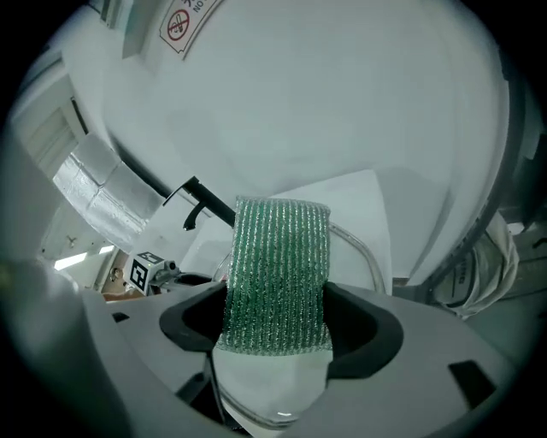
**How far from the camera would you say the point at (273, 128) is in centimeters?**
About 21 centimeters.

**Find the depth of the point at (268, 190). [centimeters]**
About 34 centimeters.

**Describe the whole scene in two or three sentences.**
A gripper with black jaws holds a shiny green scrubbing sponge in the middle of a wide fisheye view. Behind it is a broad pale surface with a white sheet-like shape, a cable and a black-and-white square marker. Part of a sign with a red prohibition symbol shows near the top, and the corners of the image are dark.

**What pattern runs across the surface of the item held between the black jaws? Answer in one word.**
Stripes

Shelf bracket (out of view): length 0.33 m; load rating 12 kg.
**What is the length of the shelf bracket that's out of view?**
0.33 m

